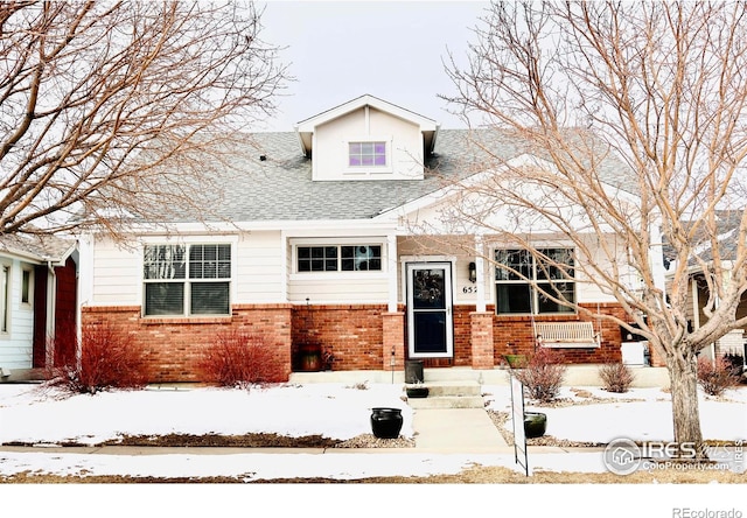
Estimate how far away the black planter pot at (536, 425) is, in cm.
953.9
